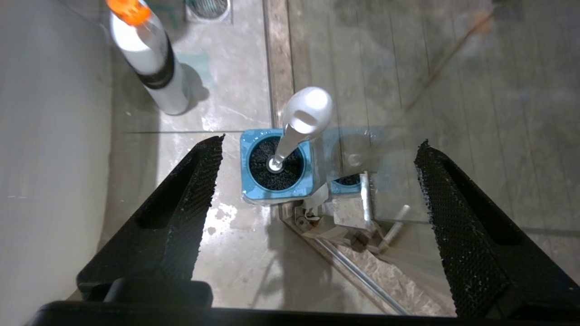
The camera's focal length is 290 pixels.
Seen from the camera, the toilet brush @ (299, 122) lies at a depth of 16 cm.
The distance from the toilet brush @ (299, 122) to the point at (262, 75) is 50 cm.
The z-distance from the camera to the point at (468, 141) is 67 cm.
